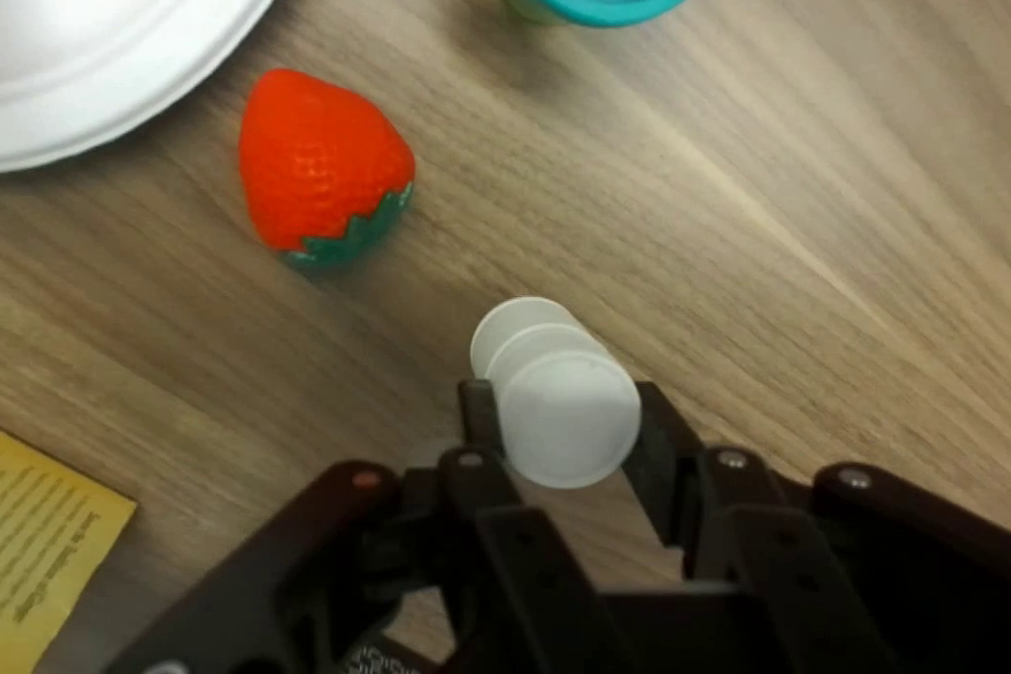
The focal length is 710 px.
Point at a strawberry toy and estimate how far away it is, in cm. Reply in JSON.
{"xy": [323, 158], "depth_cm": 16.8}
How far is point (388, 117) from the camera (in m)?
0.204
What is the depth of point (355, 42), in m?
0.198
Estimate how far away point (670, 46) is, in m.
0.204
